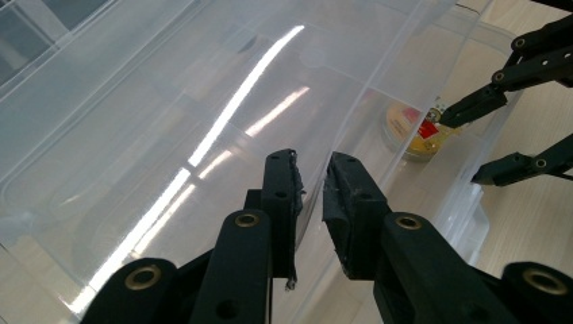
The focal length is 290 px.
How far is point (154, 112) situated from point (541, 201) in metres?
0.409

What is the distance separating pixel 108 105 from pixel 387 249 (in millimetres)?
369

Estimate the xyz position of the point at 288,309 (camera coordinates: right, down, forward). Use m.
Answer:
(0.002, 0.126, 0.248)

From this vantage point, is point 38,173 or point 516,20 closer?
point 38,173

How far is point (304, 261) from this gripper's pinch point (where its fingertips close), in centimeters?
17.2

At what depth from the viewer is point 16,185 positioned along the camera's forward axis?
0.296 m

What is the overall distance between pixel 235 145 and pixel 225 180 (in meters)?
0.042

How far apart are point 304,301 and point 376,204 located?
0.200 m

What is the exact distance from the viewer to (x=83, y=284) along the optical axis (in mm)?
259

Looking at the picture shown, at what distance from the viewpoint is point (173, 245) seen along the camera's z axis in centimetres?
27.2

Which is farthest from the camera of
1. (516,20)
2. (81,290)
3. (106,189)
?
(516,20)

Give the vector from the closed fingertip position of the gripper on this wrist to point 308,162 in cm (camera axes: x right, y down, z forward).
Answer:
(1.3, -0.7, 18.7)

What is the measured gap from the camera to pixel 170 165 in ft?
1.028

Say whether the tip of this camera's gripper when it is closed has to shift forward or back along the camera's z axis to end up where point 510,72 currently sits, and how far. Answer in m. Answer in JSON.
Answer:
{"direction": "forward", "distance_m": 0.073}

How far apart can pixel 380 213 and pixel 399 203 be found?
22.0 centimetres

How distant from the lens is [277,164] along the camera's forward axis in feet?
0.352

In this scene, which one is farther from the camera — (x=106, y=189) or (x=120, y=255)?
(x=106, y=189)

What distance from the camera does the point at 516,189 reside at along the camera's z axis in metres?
0.277

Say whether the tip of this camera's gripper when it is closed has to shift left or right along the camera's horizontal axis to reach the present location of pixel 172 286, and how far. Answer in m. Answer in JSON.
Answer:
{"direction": "left", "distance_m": 0.032}

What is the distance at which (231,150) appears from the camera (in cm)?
31.8

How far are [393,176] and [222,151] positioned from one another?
0.591 ft

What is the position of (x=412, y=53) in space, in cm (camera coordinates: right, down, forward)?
(15.0, -12.9, 34.6)

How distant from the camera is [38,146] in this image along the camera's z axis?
31.6 cm

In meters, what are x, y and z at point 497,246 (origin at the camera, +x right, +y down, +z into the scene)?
(0.187, 0.074, 0.257)

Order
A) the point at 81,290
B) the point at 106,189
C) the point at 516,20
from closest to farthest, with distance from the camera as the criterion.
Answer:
the point at 81,290 < the point at 106,189 < the point at 516,20

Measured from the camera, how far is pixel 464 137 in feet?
0.915

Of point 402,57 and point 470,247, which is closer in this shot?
point 470,247
